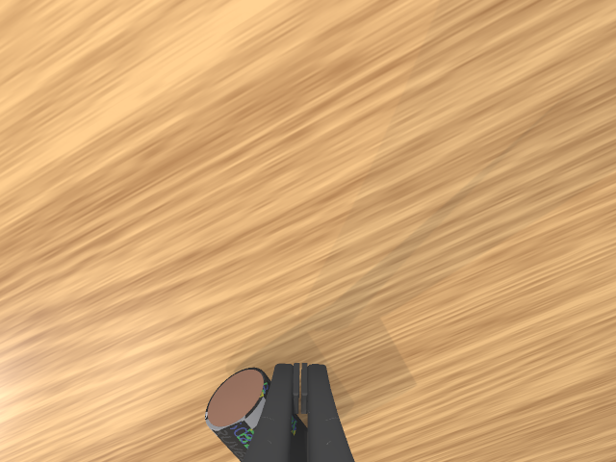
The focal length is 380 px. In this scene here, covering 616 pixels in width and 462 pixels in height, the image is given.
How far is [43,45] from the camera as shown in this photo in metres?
0.103

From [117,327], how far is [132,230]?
0.135 feet

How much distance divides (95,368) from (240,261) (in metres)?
0.075

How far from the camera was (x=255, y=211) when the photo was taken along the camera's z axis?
124mm

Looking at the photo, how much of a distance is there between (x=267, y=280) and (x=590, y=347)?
0.426 feet

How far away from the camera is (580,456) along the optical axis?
178 millimetres

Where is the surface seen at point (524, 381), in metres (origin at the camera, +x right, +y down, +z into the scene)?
(0.089, 0.062, 0.158)

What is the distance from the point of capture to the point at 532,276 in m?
0.137

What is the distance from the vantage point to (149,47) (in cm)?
10.4

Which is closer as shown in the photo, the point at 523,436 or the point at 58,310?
the point at 58,310

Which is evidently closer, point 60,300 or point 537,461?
point 60,300

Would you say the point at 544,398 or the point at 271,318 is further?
the point at 544,398

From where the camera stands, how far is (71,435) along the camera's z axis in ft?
0.537

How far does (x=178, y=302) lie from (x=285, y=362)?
47 mm

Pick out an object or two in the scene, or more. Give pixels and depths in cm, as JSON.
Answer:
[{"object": "battery", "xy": [243, 413], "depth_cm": 13.0}]

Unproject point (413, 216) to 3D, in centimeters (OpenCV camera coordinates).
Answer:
(3.5, -0.5, 12.6)

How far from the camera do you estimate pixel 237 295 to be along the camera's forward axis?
0.449 ft

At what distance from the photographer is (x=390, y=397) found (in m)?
0.160
